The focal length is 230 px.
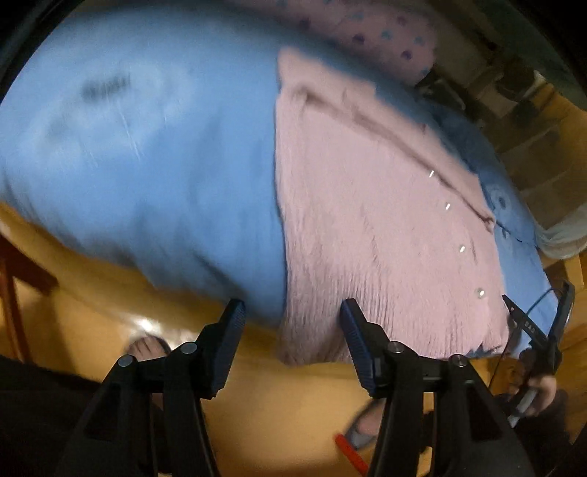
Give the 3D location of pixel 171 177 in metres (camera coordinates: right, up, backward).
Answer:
(-0.070, 0.040, -0.114)

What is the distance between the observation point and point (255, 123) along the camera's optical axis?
16.6 centimetres

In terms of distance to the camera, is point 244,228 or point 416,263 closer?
point 244,228

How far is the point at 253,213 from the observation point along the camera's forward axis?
123 mm

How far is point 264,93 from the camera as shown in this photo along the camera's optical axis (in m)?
0.195

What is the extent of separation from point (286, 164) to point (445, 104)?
1260mm

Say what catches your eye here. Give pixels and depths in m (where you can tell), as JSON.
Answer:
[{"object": "blue bed cover", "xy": [147, 165], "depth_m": 0.111}, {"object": "pink knitted cardigan", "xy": [367, 228]}]

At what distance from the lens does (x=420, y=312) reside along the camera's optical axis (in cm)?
13.6

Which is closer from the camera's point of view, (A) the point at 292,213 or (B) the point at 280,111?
(A) the point at 292,213

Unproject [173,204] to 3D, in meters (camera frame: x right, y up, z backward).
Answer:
(-0.062, 0.022, -0.107)

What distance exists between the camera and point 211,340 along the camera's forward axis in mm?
79

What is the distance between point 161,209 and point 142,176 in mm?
29

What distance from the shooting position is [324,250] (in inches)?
5.07

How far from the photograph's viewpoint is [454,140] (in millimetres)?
581

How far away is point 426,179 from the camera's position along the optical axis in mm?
239

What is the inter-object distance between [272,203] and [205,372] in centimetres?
9.7

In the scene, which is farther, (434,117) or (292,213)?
(434,117)

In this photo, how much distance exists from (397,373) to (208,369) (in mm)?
64
